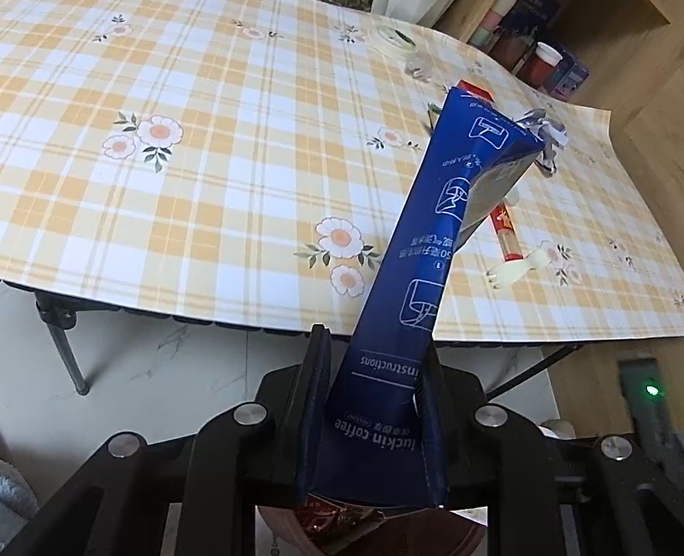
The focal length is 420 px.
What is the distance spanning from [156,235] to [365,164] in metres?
0.210

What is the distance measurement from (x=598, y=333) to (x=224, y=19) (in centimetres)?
58.1

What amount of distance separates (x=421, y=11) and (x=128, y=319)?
0.779 m

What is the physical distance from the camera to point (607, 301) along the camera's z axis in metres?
0.446

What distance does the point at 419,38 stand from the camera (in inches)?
25.19

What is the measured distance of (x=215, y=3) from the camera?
45.2cm

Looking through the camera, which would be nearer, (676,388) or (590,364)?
(676,388)

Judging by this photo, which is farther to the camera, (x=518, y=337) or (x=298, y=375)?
(x=518, y=337)

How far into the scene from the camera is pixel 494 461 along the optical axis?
6.9 cm

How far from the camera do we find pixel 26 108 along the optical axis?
0.258 meters

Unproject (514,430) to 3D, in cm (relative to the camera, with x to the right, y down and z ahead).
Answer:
(3.3, 3.0, 7.3)

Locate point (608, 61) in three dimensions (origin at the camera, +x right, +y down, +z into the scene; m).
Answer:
(0.646, -0.507, 0.768)

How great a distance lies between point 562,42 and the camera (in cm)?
90.1

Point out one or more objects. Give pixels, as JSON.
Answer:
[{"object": "blue coffee box", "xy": [426, 252]}]

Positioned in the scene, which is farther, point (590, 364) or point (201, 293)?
point (590, 364)

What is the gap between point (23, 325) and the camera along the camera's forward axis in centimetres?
59.5

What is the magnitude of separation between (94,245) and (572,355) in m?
1.076

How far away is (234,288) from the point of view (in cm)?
26.8
